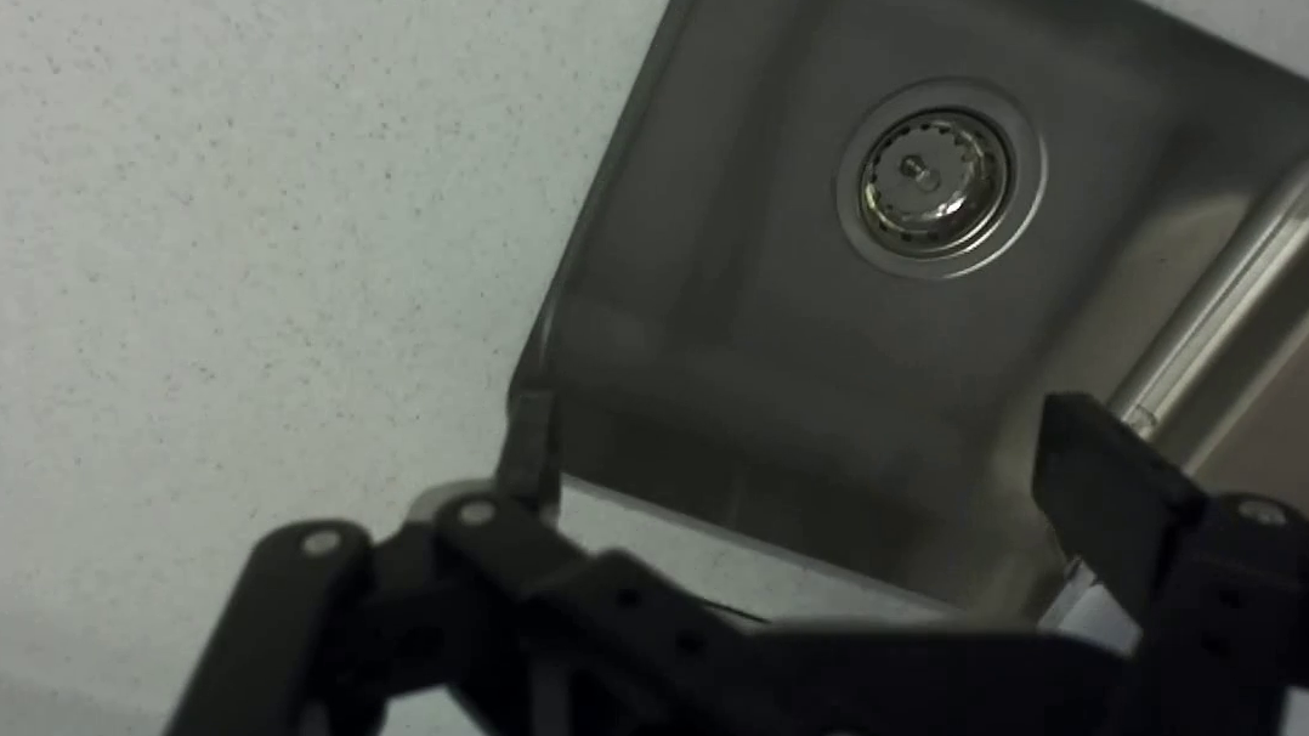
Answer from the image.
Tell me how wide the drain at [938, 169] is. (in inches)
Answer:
Something like 3.3 in.
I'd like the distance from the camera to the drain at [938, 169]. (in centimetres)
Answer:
The drain at [938, 169] sits about 50.5 cm away.
